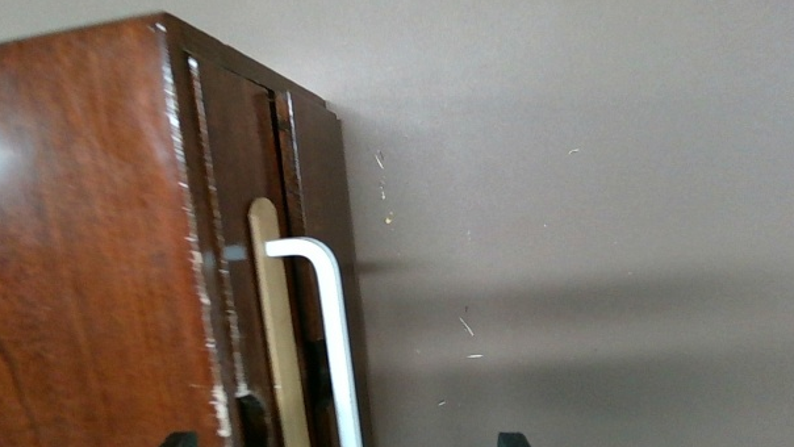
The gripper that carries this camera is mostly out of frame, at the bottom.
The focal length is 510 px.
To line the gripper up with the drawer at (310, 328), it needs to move 2.5 cm left.
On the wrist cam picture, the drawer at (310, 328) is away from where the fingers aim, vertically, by 1.6 cm up.
